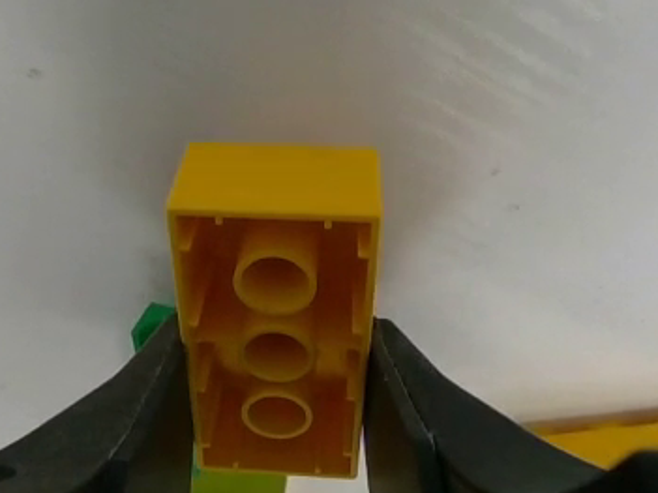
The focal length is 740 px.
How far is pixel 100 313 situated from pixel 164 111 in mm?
57

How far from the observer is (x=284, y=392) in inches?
5.00

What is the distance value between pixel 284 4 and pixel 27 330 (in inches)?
4.04

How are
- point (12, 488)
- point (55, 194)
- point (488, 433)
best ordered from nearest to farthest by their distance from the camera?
point (12, 488)
point (488, 433)
point (55, 194)

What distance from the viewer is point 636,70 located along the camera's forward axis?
0.13 metres

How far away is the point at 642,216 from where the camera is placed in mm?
147

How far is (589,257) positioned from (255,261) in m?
0.07

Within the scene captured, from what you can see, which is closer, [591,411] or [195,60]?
[195,60]

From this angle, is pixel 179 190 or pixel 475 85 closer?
pixel 179 190

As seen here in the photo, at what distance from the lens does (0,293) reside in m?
0.17

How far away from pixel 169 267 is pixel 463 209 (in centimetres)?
6.4

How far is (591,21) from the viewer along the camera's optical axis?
12.5 centimetres

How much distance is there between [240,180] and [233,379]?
41mm

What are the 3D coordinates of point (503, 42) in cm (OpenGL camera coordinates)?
(3.0, 3.5, -12.7)

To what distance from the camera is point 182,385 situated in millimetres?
119

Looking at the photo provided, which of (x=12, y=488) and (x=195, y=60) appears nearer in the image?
(x=12, y=488)

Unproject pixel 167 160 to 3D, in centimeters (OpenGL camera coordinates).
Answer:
(-3.2, 1.7, -14.4)

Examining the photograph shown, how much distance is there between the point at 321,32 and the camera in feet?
0.42

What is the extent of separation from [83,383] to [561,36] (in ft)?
0.45

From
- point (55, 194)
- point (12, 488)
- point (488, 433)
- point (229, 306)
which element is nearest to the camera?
point (12, 488)

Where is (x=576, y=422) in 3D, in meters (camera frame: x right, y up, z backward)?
(0.060, -0.043, -0.182)

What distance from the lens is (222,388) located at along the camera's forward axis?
0.14 metres

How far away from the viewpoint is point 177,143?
0.14 metres
